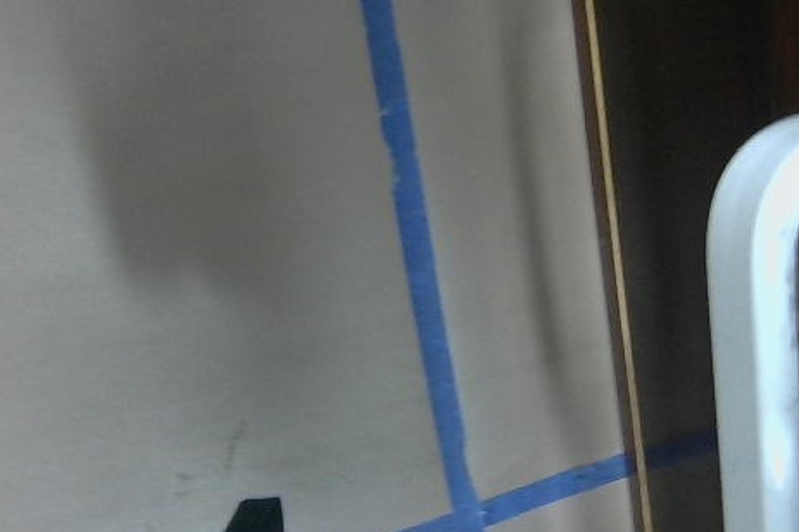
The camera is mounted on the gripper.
Prompt: which way from the pale bent handle at (x=760, y=379) is the gripper in the image, left or right?
Response: Left.

Prompt: If the gripper has to avoid the pale bent handle at (x=760, y=379), which way should it move vertically in the image, up or down?
Response: Down.

